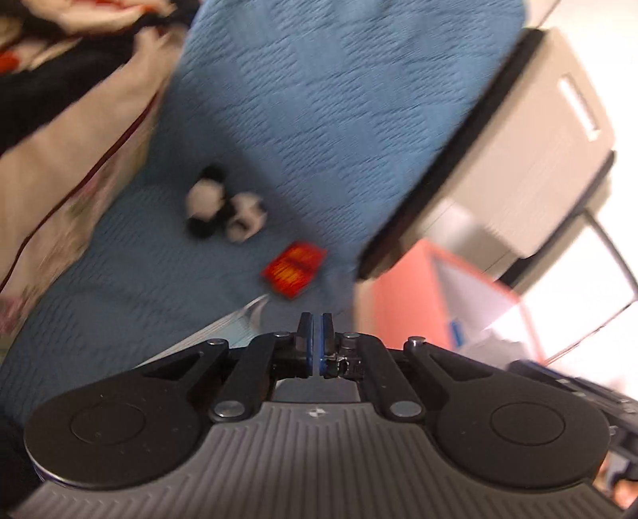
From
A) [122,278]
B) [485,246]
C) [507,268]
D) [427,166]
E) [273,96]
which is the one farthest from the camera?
[485,246]

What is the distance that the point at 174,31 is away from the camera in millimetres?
331

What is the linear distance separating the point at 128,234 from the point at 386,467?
0.37 metres

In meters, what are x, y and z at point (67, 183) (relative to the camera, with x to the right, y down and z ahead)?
(-0.224, -0.062, 0.192)

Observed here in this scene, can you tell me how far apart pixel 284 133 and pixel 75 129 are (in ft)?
0.82

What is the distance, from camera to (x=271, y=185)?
408 millimetres

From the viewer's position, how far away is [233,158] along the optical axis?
1.249 ft

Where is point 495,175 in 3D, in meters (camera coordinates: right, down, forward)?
(0.270, -0.119, 0.392)

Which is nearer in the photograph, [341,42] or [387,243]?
[341,42]

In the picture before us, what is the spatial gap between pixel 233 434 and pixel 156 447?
1.7 centimetres

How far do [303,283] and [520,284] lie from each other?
590mm

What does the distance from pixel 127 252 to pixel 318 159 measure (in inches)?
10.56

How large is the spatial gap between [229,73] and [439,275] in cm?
42.5

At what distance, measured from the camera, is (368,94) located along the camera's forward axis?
0.33 meters

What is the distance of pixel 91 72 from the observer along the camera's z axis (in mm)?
191

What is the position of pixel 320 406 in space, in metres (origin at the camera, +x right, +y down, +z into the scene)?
(0.000, 0.034, 0.061)

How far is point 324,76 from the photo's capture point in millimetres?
315

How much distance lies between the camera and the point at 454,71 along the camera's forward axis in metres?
0.30

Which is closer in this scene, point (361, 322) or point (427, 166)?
point (427, 166)

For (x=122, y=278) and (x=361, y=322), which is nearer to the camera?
(x=122, y=278)

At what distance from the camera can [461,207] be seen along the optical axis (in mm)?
427

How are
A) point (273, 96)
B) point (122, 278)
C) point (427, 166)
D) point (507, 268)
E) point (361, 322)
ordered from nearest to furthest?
point (122, 278) < point (273, 96) < point (427, 166) < point (361, 322) < point (507, 268)

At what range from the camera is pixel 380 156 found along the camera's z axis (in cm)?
37.8
